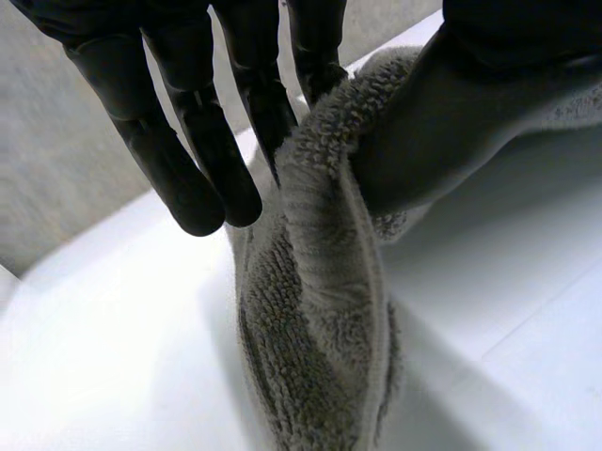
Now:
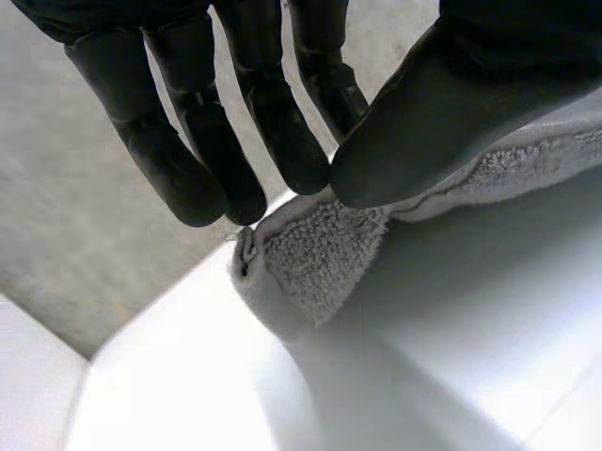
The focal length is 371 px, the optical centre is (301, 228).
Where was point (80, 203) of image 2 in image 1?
[13, 105]
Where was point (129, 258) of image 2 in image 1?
[69, 176]
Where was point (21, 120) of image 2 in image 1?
out of view
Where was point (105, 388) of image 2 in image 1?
[26, 307]
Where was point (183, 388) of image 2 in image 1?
[99, 317]
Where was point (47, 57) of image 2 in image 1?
out of view
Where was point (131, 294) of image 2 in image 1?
[70, 215]
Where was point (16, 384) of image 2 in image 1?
out of view
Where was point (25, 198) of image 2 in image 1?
out of view
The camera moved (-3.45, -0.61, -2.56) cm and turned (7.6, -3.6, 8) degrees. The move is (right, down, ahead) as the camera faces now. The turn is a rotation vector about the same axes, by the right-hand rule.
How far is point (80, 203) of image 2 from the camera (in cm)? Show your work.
Match in image 1: (13, 105)
Lens distortion: small
With the camera's turn undone = (13, 105) rotated by (-7.6, 3.6, -8) degrees = (46, 198)
Shift in x = 46 - 80 = -34 px
Pixels from centre = 46 - 301 = -255 px
Depth = (focal length · move right - pixels from centre · move ahead) / shift = (371 · (-3.45) - (-255) · (-2.56)) / (-34) = (-1279.95 - 652.8) / (-34) = -1932.75 / (-34) = 56.8 cm
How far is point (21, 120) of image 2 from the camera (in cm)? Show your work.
Match in image 1: out of view, so can't triangulate
Estimated depth ≈ 51.1 cm
